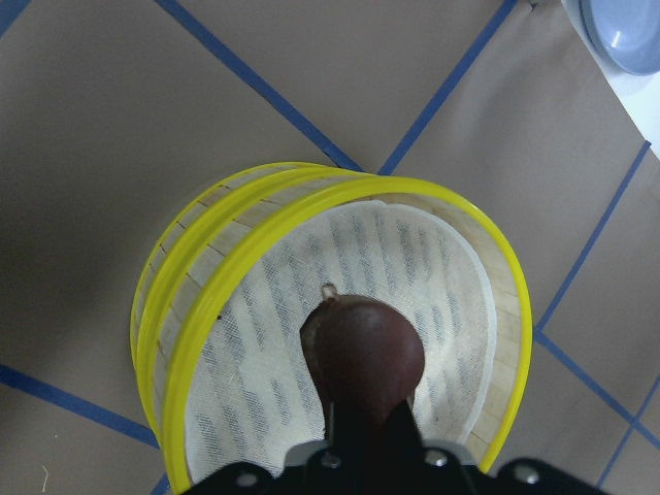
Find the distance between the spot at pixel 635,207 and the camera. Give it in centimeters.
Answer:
51.5 cm.
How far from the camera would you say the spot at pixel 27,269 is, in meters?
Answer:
0.283 m.
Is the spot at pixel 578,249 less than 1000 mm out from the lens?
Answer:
Yes.
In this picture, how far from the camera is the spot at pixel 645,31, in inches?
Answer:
19.5 in.
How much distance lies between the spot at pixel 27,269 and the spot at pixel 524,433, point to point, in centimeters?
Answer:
47.3 cm.
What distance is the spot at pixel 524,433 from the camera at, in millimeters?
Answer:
498 mm.
